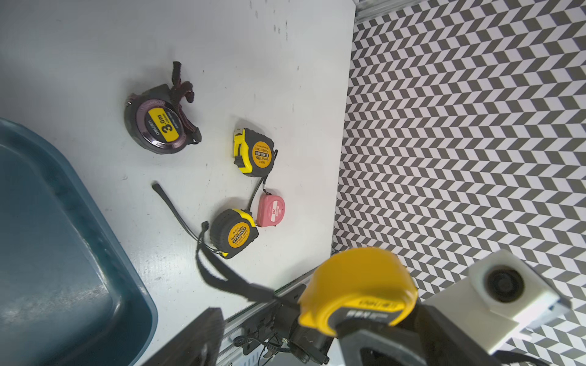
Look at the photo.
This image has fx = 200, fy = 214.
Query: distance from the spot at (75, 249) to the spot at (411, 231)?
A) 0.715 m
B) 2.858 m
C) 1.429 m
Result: A)
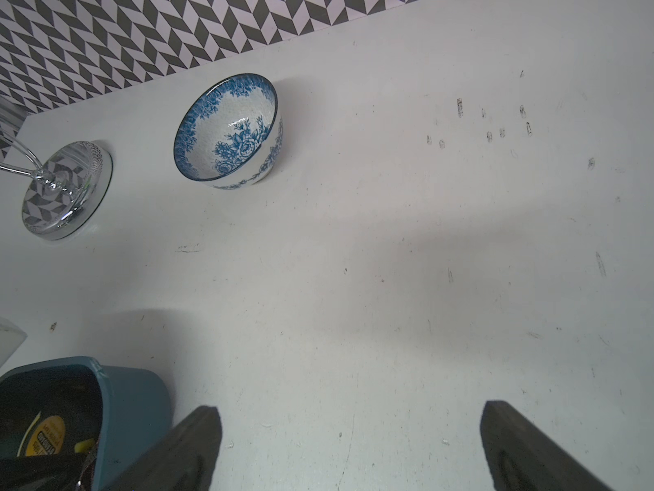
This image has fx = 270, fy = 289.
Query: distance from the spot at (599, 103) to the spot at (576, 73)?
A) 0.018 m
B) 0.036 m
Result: B)
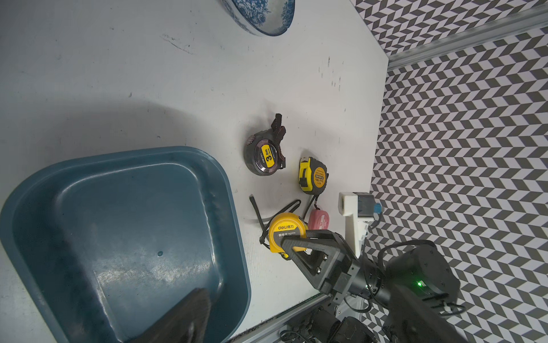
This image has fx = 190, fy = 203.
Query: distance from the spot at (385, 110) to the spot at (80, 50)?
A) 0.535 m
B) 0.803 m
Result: B)
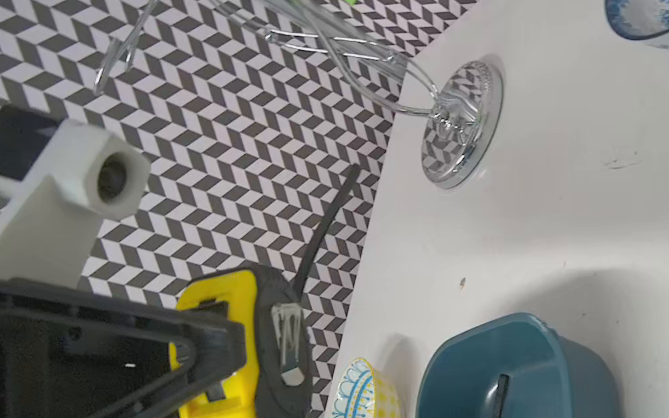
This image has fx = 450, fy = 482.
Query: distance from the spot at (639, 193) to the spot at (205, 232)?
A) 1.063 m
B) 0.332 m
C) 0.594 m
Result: C)
